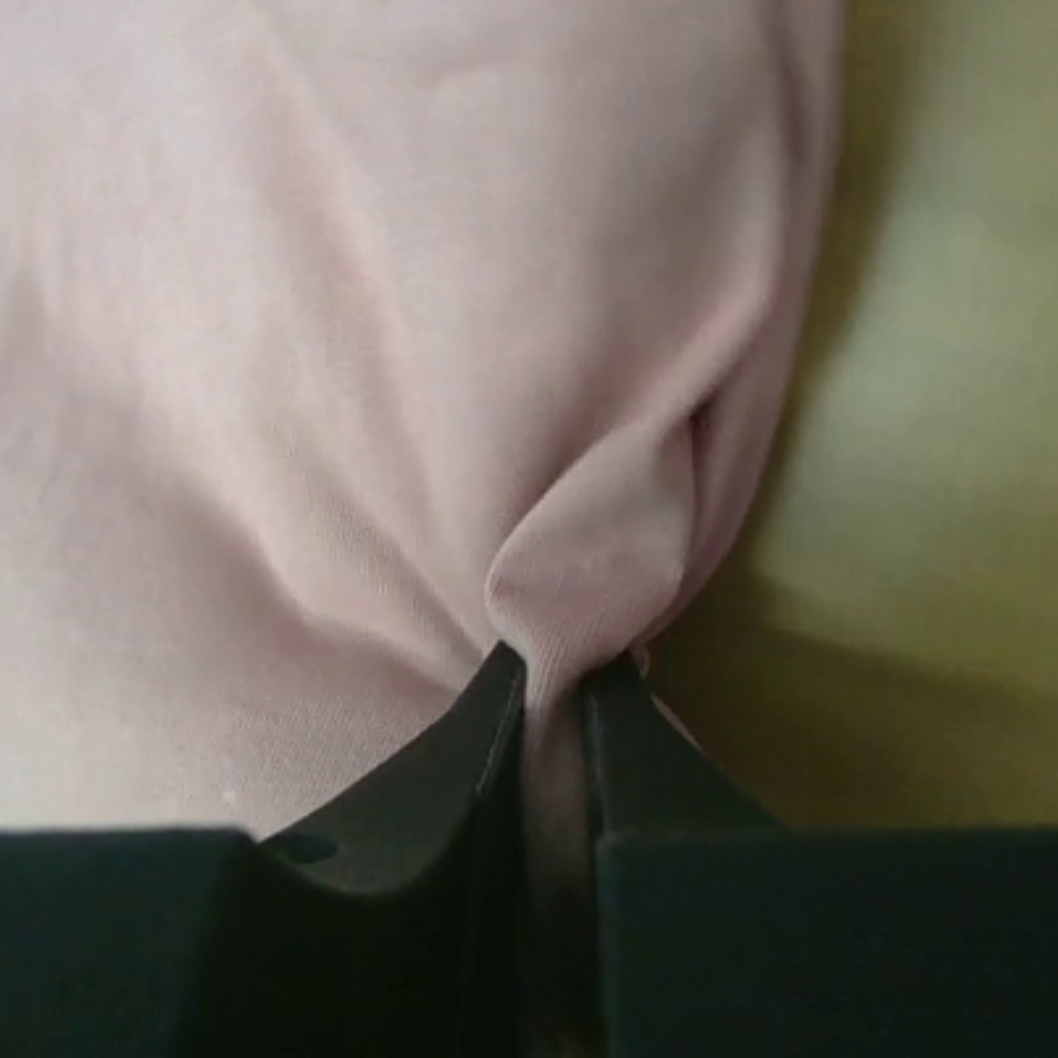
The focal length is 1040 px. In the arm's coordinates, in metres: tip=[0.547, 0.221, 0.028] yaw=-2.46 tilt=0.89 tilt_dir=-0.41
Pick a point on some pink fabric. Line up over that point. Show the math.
Pink fabric: at (285, 272)
Spot straight below the gripper: (578, 646)
Offset right in the image ≈ -0.046 m
Offset up in the image ≈ 0.057 m
Image right, in the arm's axes = (cos(yaw), sin(yaw)) = (cos(-2.46), sin(-2.46)) = (-0.777, -0.630)
Image up, in the arm's axes = (-sin(yaw), cos(yaw)) = (0.630, -0.777)
Move = offset right × image right + offset up × image up = -0.046 × (-0.777, -0.630) + 0.057 × (0.630, -0.777) = (0.072, -0.015) m
New position = tip + move = (0.547, 0.221) + (0.072, -0.015) = (0.619, 0.206) m
Length of the move = √(0.072² + (-0.015)²) = 0.074 m
Lined up before the move (within 0.02 m)? 0.074 ≥ 0.02, so no
